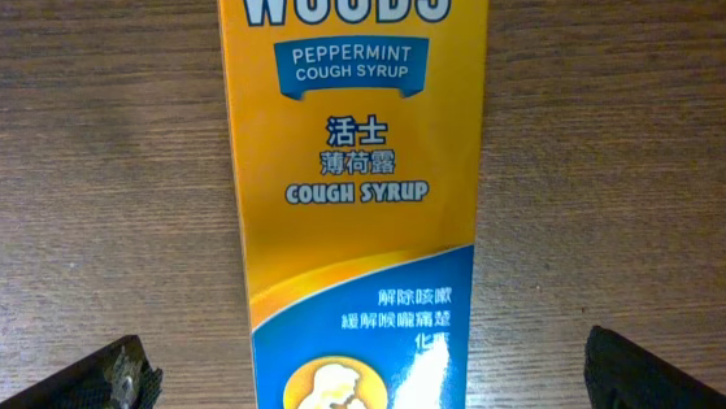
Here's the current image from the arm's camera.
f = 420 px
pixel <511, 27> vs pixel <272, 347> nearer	Pixel <272, 347>
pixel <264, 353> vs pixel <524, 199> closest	Pixel <264, 353>
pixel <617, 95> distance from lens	137 mm
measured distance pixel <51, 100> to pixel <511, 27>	145 mm
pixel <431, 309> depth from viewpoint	104 mm
